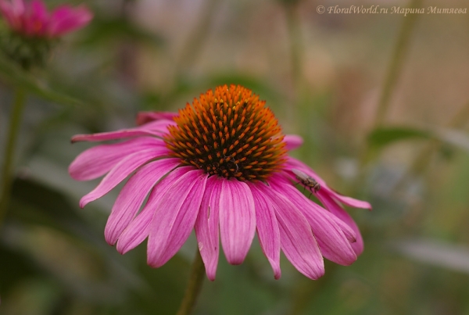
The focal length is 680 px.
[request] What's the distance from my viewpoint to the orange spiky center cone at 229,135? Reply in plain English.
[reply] Somewhere near 20.2 cm.
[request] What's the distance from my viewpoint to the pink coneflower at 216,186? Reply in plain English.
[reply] Somewhere near 18.3 cm.
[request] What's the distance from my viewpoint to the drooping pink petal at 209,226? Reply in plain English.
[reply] Somewhere near 16.8 cm.
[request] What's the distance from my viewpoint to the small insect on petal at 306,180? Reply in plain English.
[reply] Somewhere near 19.0 cm.
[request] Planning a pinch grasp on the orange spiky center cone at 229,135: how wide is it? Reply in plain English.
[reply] Looks like 3.5 cm.
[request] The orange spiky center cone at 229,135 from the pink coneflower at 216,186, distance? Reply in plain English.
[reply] Approximately 2.4 cm.
